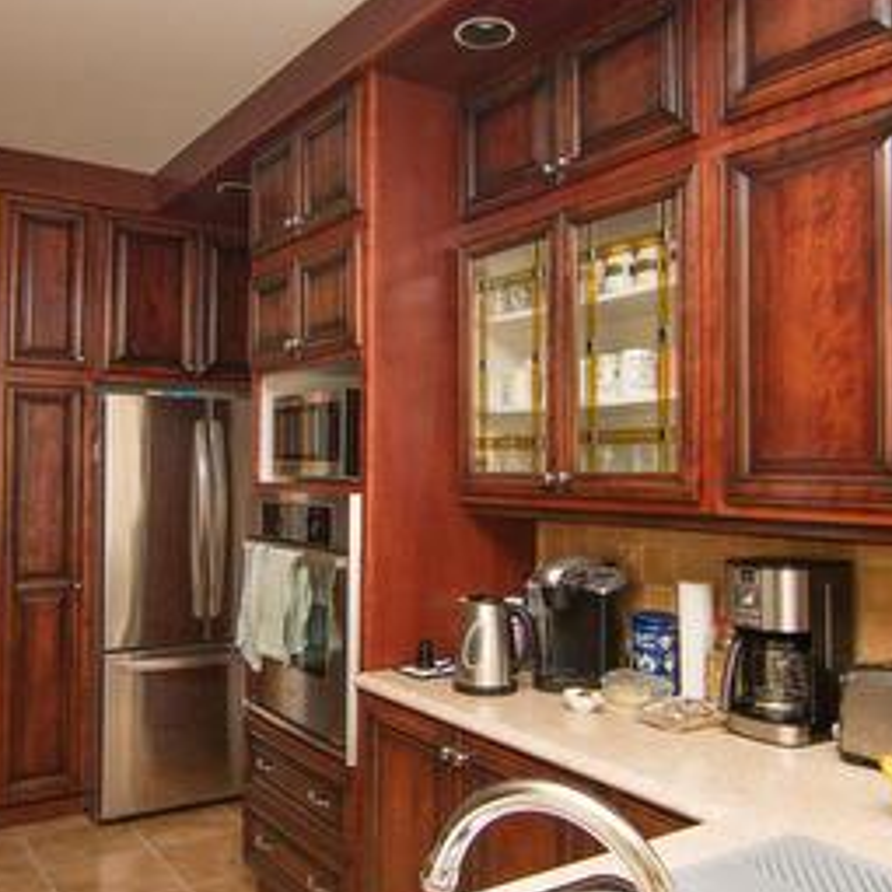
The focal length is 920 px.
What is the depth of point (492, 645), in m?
2.293
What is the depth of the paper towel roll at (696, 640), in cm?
217.2
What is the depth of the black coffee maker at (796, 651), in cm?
189.4
